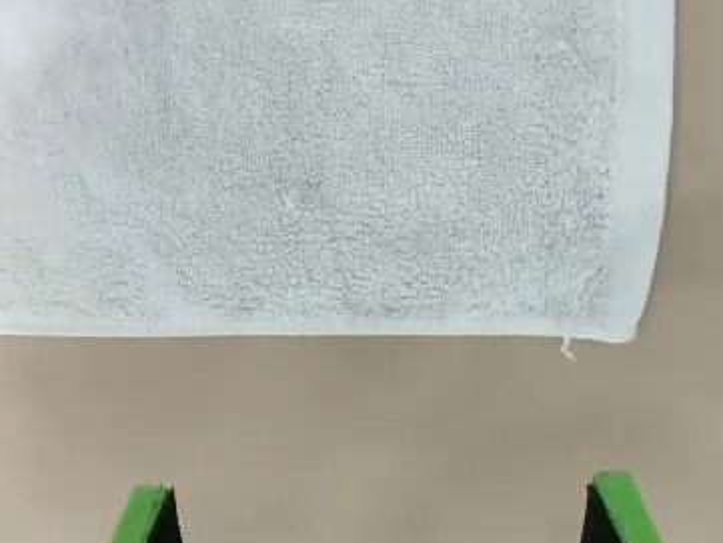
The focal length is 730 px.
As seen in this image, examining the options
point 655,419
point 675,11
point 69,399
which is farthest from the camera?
point 69,399

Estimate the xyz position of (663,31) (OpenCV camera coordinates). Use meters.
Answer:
(0.096, -0.078, 0.210)

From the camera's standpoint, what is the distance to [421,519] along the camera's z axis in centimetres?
28.9

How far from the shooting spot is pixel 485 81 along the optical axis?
22.4cm

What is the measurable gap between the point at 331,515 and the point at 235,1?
0.20 m

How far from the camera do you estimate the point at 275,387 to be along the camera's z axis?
274 mm

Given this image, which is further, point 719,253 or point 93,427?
point 93,427

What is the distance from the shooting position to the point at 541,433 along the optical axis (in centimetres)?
26.7

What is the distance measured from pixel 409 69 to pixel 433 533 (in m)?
0.19

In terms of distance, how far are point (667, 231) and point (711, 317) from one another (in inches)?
1.53

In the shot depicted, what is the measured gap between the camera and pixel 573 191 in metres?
0.23

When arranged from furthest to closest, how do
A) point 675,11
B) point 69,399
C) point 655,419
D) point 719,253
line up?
point 69,399, point 655,419, point 719,253, point 675,11

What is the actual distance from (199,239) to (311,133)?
2.23 inches

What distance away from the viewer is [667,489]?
270 mm

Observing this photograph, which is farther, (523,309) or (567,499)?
(567,499)

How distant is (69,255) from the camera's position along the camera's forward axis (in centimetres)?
26.4

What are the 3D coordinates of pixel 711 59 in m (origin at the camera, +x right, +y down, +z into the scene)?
(0.113, -0.070, 0.211)

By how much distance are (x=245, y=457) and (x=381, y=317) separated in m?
0.09

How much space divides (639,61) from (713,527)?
0.652 feet

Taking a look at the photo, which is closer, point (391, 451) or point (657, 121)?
point (657, 121)

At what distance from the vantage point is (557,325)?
0.25m

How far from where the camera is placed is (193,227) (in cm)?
25.4

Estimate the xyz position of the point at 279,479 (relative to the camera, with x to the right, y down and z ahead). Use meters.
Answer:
(-0.034, 0.085, 0.289)
